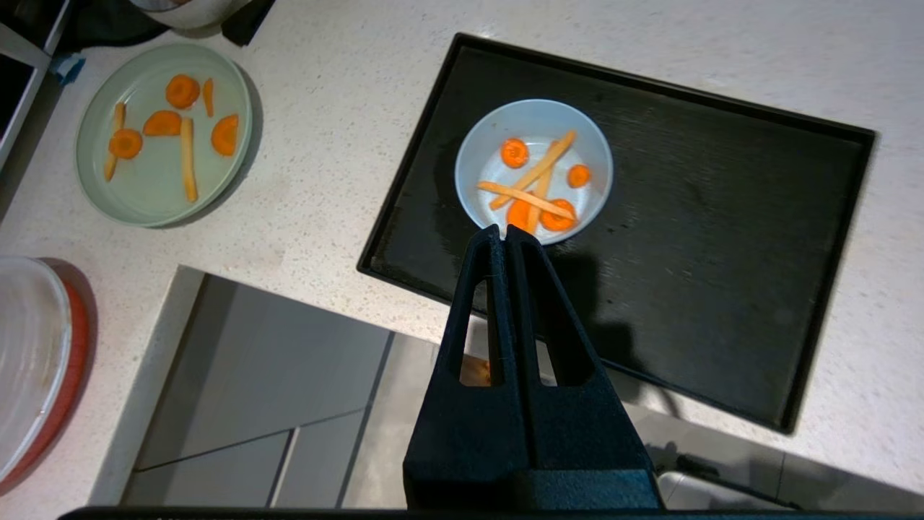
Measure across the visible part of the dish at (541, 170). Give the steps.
Real span ≈ 12.2 cm
Opposite edges: (458, 152), (611, 186)
Apparent span = √((611 − 458)² + (186 − 152)²) = 157 px
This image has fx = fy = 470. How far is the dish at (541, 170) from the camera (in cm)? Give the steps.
Distance from the camera = focal length × real span / apparent span = 470 × 12.2 / 157 = 36.5 cm
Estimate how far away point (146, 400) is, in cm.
46.5
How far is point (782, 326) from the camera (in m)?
0.355
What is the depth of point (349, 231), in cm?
43.7
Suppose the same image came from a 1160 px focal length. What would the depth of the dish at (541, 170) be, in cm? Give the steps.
Distance from the camera = focal length × real span / apparent span = 1160 × 12.2 / 157 = 90.1 cm
